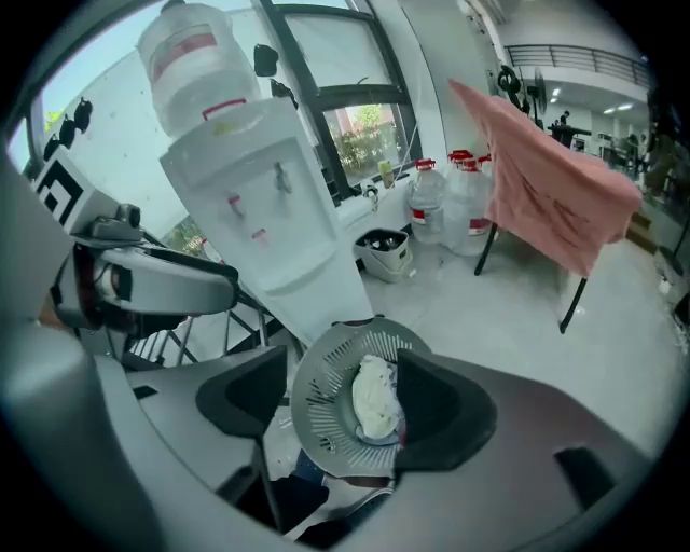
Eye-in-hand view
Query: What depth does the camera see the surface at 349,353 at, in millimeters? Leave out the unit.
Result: 482
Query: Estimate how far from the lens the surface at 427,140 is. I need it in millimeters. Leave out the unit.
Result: 1077
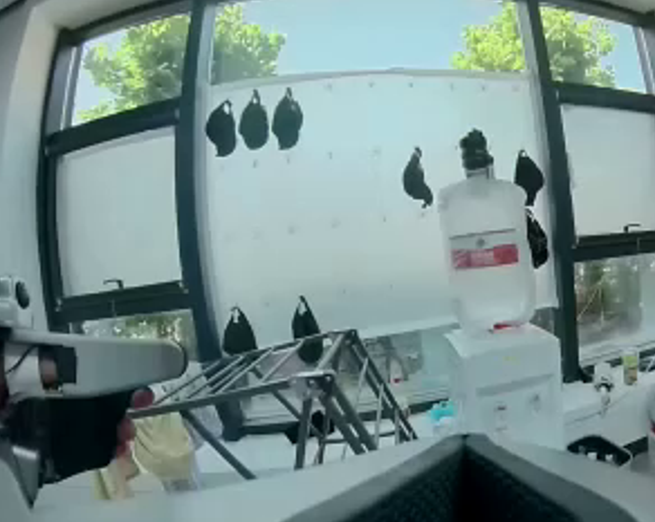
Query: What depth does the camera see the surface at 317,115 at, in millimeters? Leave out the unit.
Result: 1553
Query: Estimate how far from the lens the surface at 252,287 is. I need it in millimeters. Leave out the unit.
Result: 1614
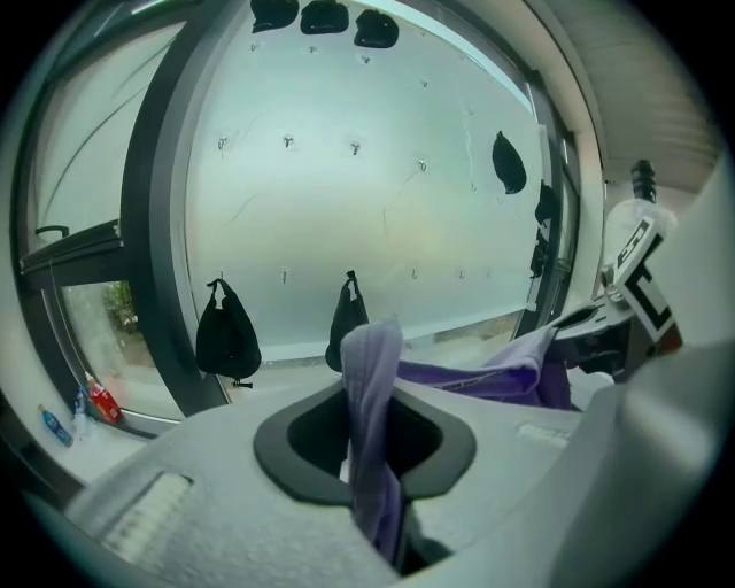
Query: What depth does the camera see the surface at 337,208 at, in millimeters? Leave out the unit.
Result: 370
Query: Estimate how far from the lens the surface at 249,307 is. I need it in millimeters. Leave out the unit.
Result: 367
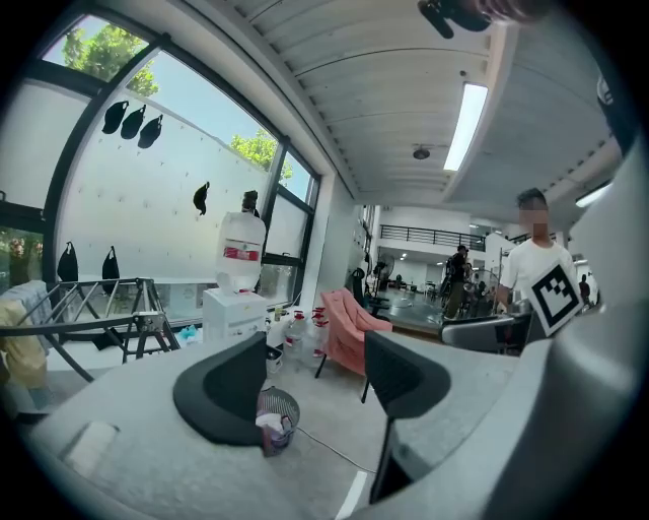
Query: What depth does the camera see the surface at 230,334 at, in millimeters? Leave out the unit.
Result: 690
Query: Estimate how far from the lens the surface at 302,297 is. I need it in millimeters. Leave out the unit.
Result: 2314
